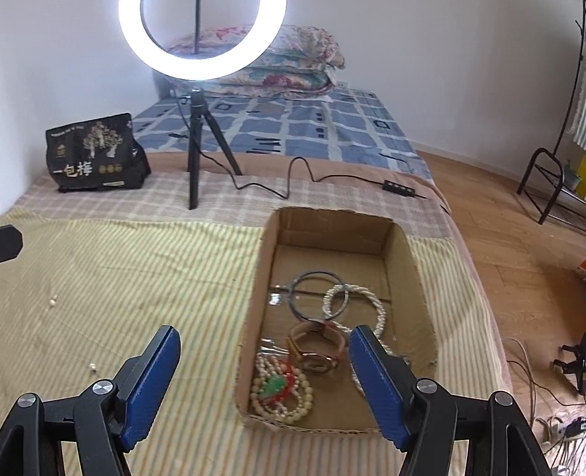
**Distance of the checked blanket @ column 159, row 191 relative to the green-and-red charm @ column 280, row 387? Measure in millimeters.**
418

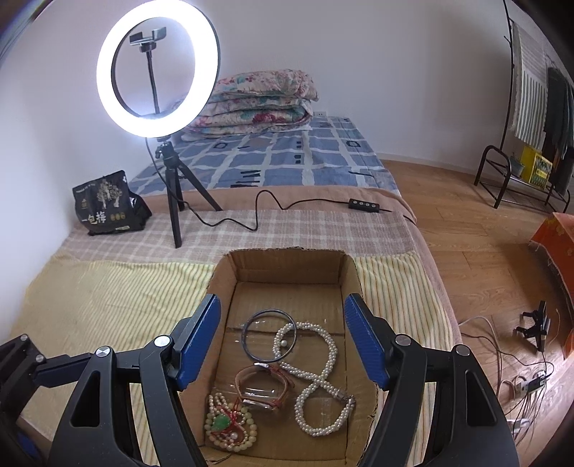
**Distance of the black bag @ column 108, row 201 relative to the brown-strapped watch @ column 262, row 395? Measure in millimeters.**
531

